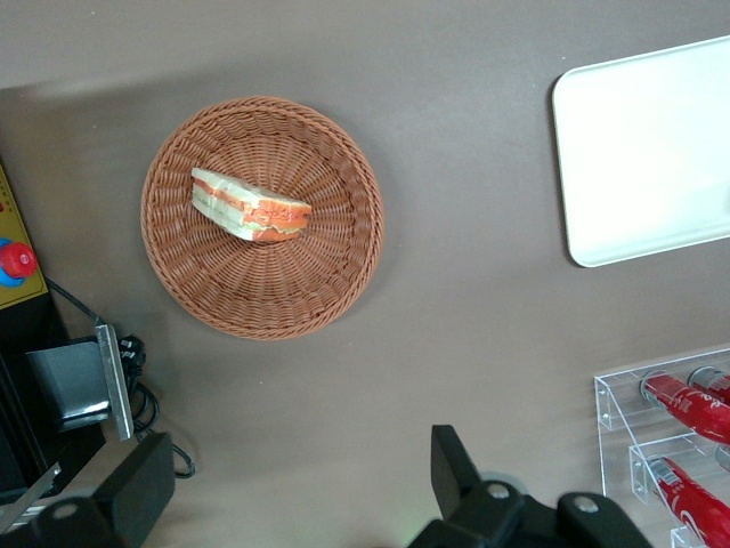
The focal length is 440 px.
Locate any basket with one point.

[264, 301]

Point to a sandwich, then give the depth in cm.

[249, 206], 46.0 centimetres

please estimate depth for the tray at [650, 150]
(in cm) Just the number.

59.9

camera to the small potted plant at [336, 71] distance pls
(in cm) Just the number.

not in this picture

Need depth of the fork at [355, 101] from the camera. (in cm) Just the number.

no fork visible

